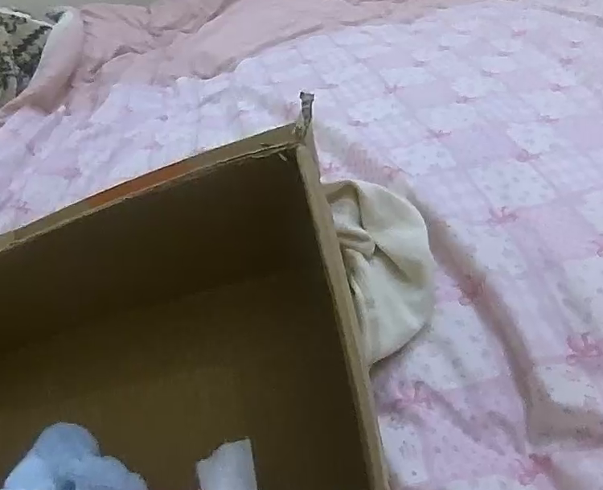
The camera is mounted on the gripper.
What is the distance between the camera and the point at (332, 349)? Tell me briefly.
The point at (332, 349) appears at a camera distance of 27.6 cm.
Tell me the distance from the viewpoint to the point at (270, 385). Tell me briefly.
Seen from the camera, the point at (270, 385) lies at a depth of 27.3 cm.
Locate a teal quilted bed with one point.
No teal quilted bed in view, so I can't say.
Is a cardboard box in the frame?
Yes
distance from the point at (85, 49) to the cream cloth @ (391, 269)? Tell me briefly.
Going straight from the point at (85, 49) to the cream cloth @ (391, 269) covers 99.1 cm.
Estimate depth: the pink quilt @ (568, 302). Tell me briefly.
Along the camera's viewing axis, the pink quilt @ (568, 302) is 29.5 cm out.
